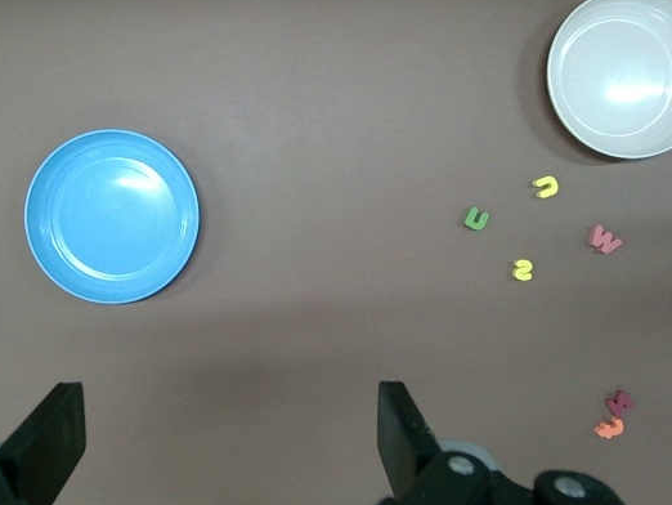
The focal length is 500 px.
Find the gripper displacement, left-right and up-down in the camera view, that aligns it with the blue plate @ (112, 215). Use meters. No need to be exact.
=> 0.17 m to the left, then 0.01 m up
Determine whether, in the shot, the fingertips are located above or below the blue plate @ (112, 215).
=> below
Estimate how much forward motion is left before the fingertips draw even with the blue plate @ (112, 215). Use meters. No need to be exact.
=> roughly 0.42 m
